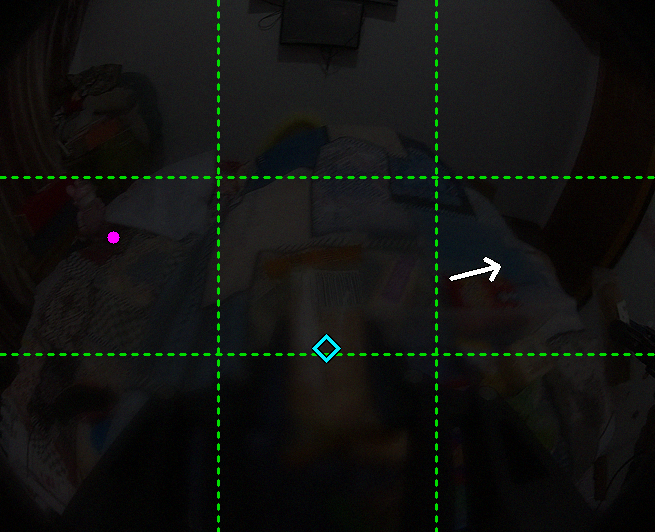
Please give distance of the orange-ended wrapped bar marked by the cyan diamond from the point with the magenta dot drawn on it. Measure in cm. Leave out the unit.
82.5
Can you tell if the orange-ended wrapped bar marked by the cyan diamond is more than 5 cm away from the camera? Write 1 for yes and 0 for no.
1
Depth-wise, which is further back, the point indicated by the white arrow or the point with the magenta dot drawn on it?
point with the magenta dot drawn on it
